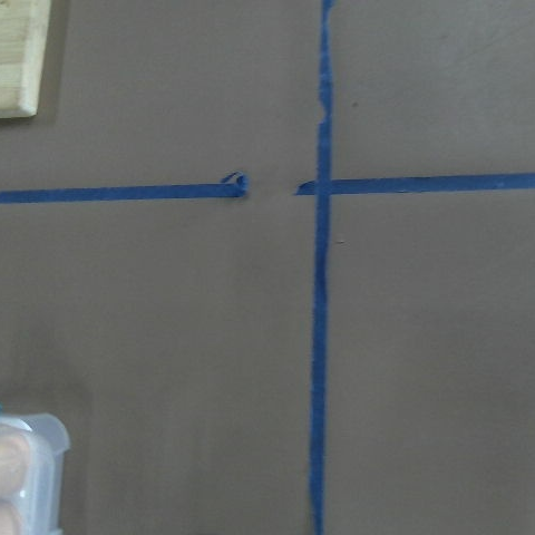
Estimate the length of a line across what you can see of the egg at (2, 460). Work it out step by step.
True span ≈ 3.9 cm
Endpoints: (2, 431), (2, 496)
Apparent span = 496 - 431 = 65 px
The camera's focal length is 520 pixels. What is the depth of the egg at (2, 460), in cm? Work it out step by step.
Distance from the camera = focal length × true span / apparent span = 520 × 3.9 / 65 = 31.2 cm
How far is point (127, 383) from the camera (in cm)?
35.7
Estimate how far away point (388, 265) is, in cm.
33.3
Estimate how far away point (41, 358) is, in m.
0.372
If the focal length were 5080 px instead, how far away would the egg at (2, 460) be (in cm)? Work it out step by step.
Distance from the camera = focal length × true span / apparent span = 5080 × 3.9 / 65 = 304.8 cm
